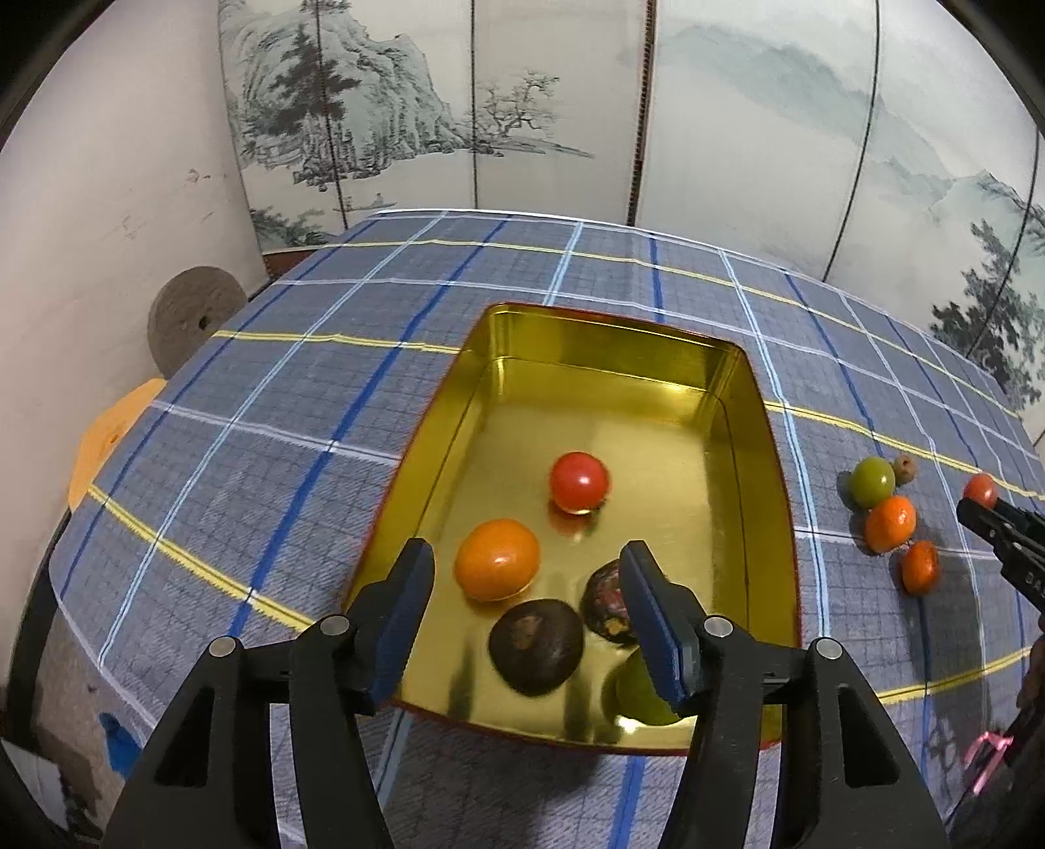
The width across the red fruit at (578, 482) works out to 3.2 cm.
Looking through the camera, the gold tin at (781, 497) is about 16.1 cm away.
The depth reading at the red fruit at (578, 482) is 19.3 cm.
